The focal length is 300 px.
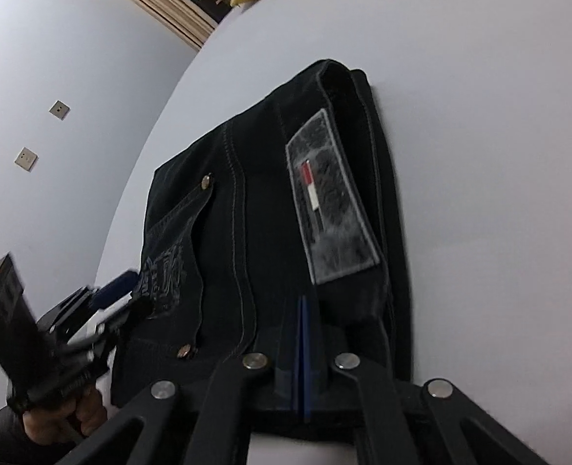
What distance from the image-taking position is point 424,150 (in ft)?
0.51

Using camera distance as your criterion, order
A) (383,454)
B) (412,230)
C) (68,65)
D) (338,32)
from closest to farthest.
(383,454) < (412,230) < (338,32) < (68,65)

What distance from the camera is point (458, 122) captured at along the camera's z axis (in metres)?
0.14

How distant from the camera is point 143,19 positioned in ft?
5.46

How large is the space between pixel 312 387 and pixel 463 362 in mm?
71

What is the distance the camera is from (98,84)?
131.5cm

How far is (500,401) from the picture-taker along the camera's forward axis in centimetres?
8.0

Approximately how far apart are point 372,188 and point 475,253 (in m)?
0.06

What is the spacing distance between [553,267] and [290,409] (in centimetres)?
11.3

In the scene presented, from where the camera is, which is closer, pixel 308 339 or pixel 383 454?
pixel 383 454

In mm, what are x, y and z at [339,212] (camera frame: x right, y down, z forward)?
(24, -9, 135)

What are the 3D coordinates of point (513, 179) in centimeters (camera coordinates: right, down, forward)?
(10.8, -2.4, 11.2)

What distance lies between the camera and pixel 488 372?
8.9 cm

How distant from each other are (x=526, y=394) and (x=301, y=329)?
0.305 feet

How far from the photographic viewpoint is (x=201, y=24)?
1878 mm

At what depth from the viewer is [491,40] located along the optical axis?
14.8cm

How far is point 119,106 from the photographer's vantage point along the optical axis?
140.9 cm

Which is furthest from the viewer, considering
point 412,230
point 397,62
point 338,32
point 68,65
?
point 68,65

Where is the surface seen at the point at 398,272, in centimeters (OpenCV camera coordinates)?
(5.0, 1.8, 12.8)

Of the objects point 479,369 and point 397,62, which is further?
point 397,62

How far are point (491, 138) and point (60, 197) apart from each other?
1.47 m

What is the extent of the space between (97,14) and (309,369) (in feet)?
7.75

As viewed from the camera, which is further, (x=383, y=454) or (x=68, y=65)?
(x=68, y=65)
